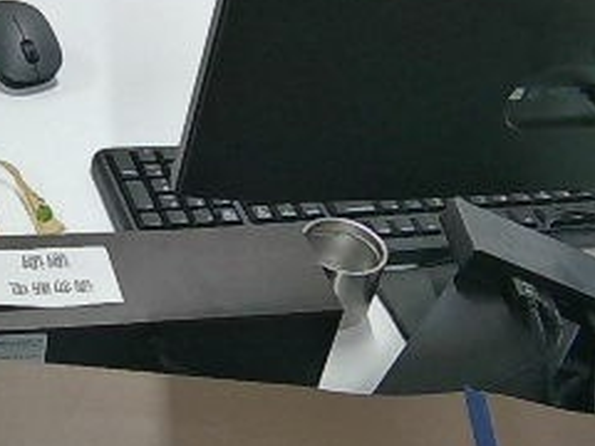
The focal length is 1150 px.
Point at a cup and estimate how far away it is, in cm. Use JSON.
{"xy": [348, 251], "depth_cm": 75.8}
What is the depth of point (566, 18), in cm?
58.1
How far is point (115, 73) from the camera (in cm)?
95.8
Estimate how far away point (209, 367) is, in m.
0.663
